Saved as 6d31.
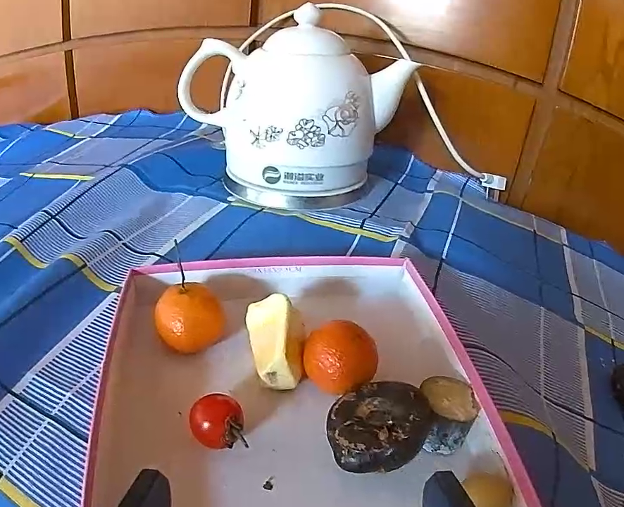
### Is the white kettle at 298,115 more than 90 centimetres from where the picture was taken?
No.

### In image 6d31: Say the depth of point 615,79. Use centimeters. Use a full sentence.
Along the camera's viewing axis, point 615,79 is 40.5 centimetres out.

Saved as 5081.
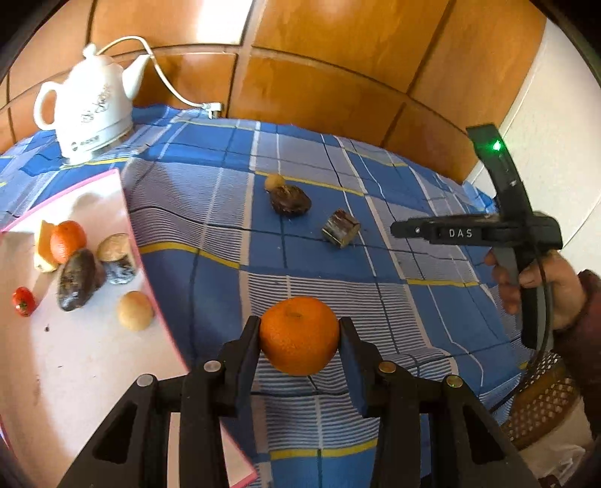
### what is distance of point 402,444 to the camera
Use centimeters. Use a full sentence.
Point 402,444 has a depth from the camera of 4.2 centimetres.

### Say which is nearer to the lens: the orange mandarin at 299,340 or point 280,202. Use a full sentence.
Of the orange mandarin at 299,340 and point 280,202, nearest the camera position is the orange mandarin at 299,340.

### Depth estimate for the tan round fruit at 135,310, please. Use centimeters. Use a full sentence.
The tan round fruit at 135,310 is at a depth of 11.9 centimetres.

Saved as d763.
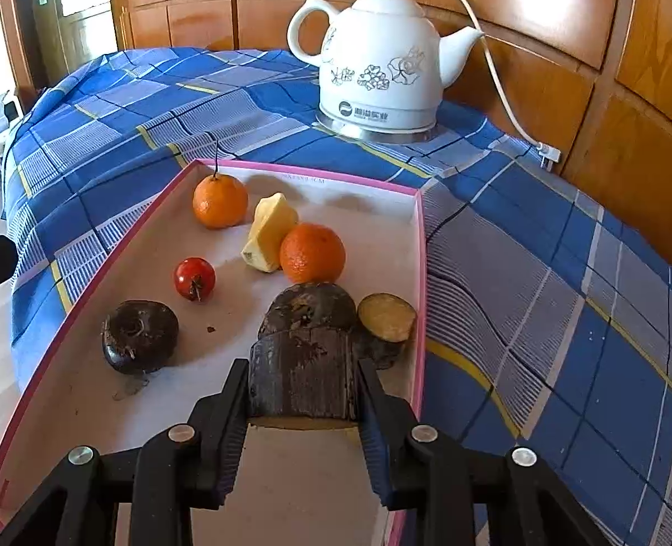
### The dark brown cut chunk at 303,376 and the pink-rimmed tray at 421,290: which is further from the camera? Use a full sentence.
Comparing the dark brown cut chunk at 303,376 with the pink-rimmed tray at 421,290, the object at greater depth is the pink-rimmed tray.

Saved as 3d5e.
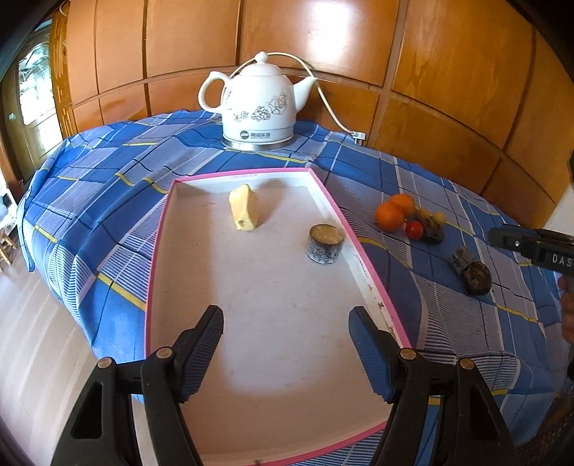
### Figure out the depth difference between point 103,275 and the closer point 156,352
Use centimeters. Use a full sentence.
The front-to-back separation from point 156,352 back to point 103,275 is 11.3 centimetres.

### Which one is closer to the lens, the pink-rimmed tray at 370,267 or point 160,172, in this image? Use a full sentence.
For the pink-rimmed tray at 370,267 versus point 160,172, closer to the camera is the pink-rimmed tray at 370,267.

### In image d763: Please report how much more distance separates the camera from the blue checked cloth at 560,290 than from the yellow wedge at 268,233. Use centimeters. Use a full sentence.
The distance from the camera to the blue checked cloth at 560,290 exceeds that to the yellow wedge at 268,233 by 4.3 centimetres.

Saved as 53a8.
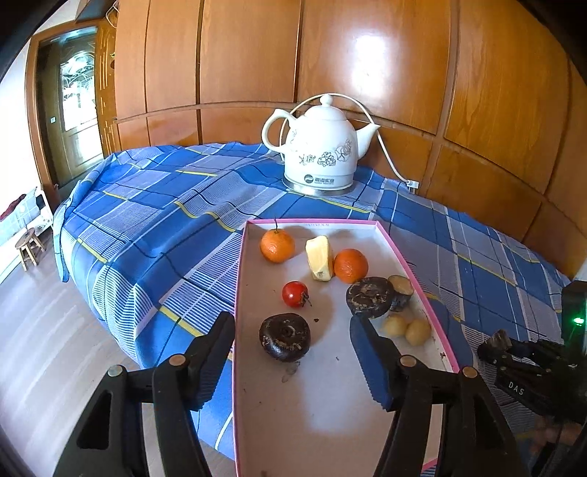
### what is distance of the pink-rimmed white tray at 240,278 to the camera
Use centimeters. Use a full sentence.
From where the picture was taken, the pink-rimmed white tray at 240,278 is about 22.5 centimetres away.

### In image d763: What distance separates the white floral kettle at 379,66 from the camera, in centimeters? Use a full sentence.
The estimated depth of the white floral kettle at 379,66 from the camera is 30.3 centimetres.

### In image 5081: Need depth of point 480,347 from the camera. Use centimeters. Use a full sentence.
In camera coordinates, point 480,347 has a depth of 18.9 centimetres.

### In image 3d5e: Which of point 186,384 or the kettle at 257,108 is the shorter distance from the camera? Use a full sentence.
Of point 186,384 and the kettle at 257,108, nearest the camera position is point 186,384.

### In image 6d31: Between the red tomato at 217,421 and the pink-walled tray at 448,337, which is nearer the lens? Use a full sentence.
Of the pink-walled tray at 448,337 and the red tomato at 217,421, the shallower in depth is the red tomato.

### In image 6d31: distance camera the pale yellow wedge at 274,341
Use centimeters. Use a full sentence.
Relative to the camera, the pale yellow wedge at 274,341 sits at a depth of 21.3 centimetres.

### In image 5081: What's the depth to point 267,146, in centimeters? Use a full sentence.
The distance from the camera to point 267,146 is 34.6 centimetres.

